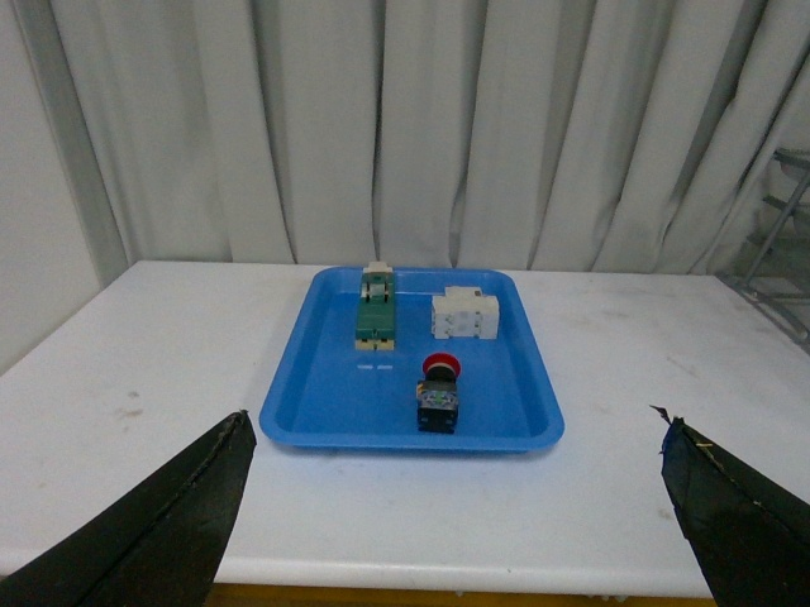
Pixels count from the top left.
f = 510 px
The blue tray at pixel (336, 397): still ahead of the fingertips after they advance 16 cm in the direction they face?
(A) No
(B) Yes
B
gripper has to go left to reach the blue tray at pixel (336, 397)?
(A) No
(B) Yes
B
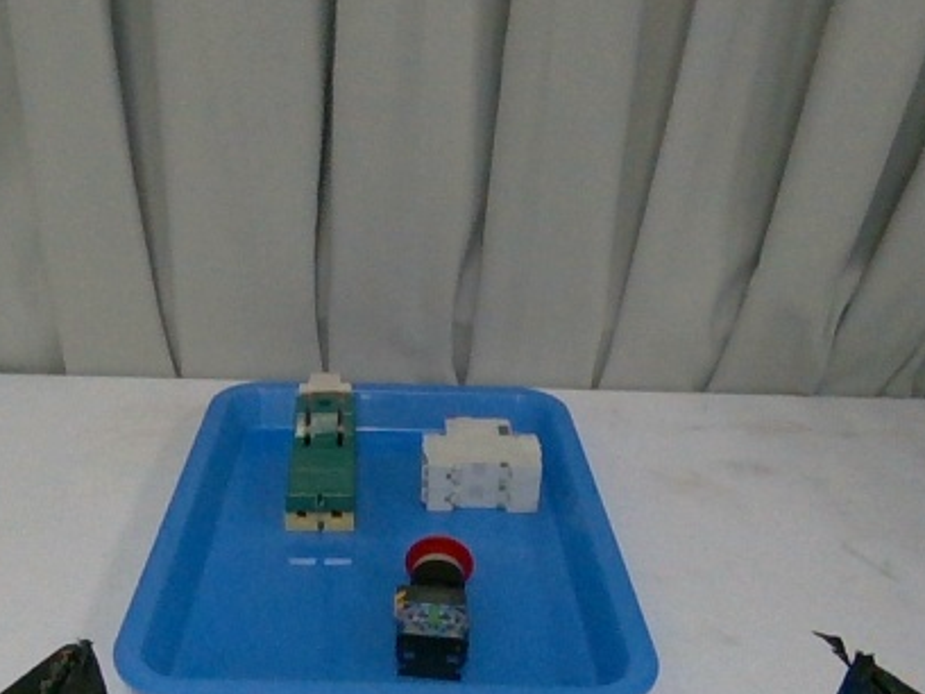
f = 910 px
The blue tray at pixel (250, 613): still ahead of the fingertips after they advance 10 cm in the direction they face?
(A) Yes
(B) No
A
gripper has to go left to reach the blue tray at pixel (250, 613)?
(A) Yes
(B) No
A
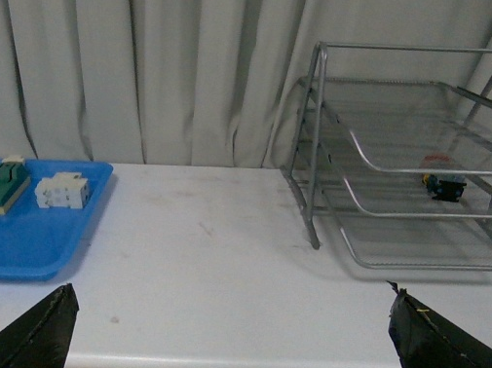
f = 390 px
The rack at pixel (359, 152): still ahead of the fingertips after they advance 48 cm in the direction they face?
(A) Yes
(B) No
B
gripper has to go left to reach the rack at pixel (359, 152)?
(A) No
(B) Yes
A
